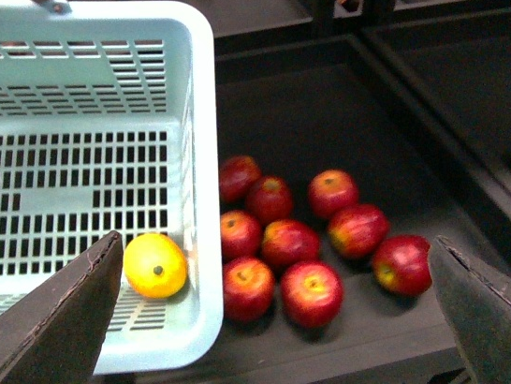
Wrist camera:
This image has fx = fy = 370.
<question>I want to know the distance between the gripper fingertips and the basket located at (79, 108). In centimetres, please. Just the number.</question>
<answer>40.2</answer>
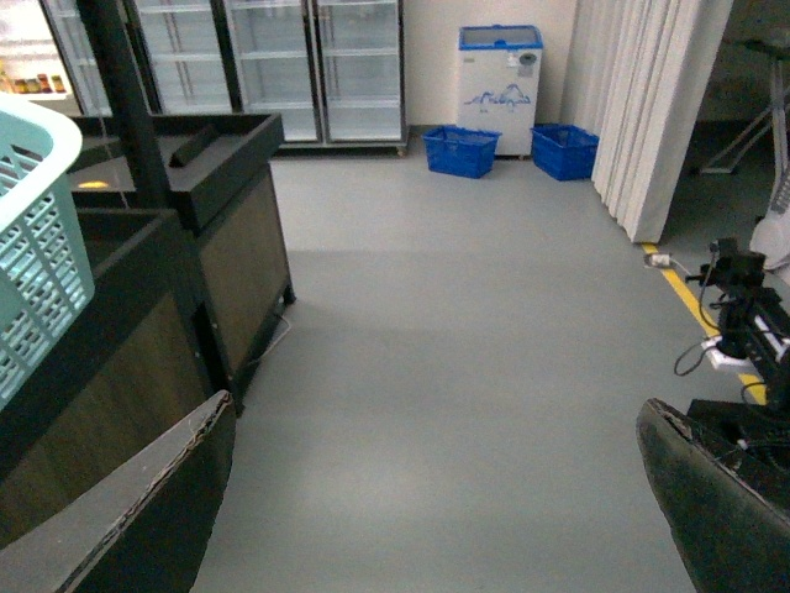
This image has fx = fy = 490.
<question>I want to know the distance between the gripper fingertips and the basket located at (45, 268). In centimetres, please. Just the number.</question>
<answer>39.0</answer>
